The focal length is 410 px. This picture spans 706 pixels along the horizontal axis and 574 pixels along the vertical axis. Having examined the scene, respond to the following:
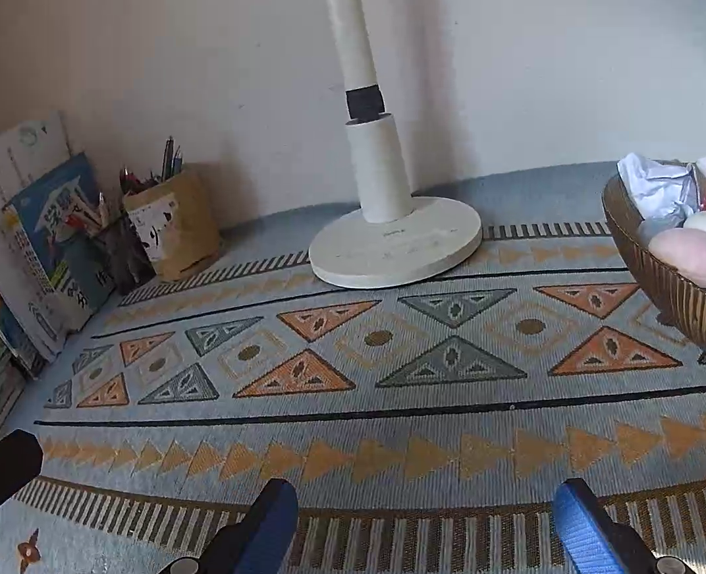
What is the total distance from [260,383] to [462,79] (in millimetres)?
343

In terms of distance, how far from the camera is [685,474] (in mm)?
126

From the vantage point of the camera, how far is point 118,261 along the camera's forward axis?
1.598 feet

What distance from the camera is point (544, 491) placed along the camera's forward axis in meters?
0.147

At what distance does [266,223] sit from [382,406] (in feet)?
1.129

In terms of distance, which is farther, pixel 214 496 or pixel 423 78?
pixel 423 78

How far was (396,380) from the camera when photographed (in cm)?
23.2

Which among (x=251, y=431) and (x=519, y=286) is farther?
(x=519, y=286)

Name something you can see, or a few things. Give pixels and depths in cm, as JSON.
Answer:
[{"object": "patterned mat", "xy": [419, 385], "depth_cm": 22.4}]

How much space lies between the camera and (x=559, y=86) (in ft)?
1.141

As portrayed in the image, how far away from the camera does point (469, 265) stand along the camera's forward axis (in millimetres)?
319

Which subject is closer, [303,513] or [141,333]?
[303,513]

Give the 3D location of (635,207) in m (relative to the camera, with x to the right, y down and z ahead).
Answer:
(0.199, -0.069, 0.242)

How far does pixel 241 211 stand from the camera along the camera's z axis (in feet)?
1.657

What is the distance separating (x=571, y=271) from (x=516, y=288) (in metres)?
0.051

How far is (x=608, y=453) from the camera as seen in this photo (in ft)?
0.496

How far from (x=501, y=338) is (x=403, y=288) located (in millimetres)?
95

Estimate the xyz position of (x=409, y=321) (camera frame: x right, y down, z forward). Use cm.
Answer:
(3.8, 2.4, 27.5)
